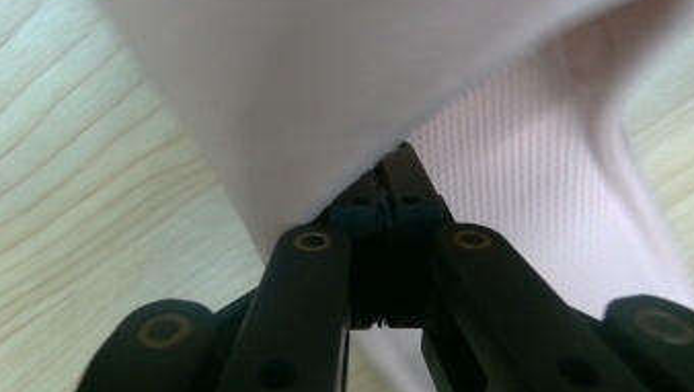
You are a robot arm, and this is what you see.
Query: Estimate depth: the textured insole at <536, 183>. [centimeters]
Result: 14.2
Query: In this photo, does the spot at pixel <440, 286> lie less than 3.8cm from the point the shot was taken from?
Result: No
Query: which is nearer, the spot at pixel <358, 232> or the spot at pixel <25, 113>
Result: spot at pixel <358, 232>
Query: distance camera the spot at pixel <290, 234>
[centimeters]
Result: 8.3
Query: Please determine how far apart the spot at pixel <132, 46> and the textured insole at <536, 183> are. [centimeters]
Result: 12.9
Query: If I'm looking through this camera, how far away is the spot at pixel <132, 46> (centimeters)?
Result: 12.6
